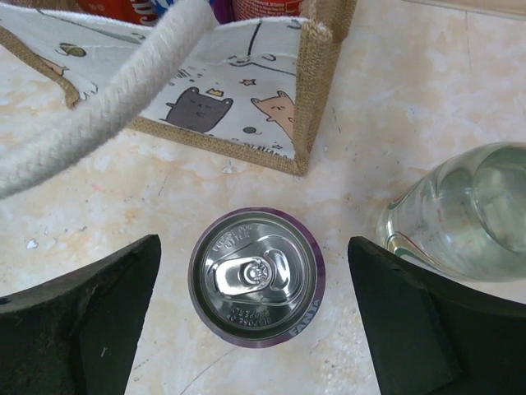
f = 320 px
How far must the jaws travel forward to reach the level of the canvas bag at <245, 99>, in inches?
In the gripper's forward direction, the gap from the tips to the canvas bag at <245, 99> measures 3.4 in.
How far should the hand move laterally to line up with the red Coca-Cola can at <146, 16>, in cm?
Relative to the jaws, the side-to-side position of the red Coca-Cola can at <146, 16> is 8.6 cm left.
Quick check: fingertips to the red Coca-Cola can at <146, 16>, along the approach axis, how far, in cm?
The approach-axis offset between the TCP and the red Coca-Cola can at <146, 16> is 18.8 cm.
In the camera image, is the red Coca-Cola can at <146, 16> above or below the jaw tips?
The red Coca-Cola can at <146, 16> appears above the jaw tips in the camera image.
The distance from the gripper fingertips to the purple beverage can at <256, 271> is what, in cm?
Measured from the fingertips, the purple beverage can at <256, 271> is 1.6 cm away.
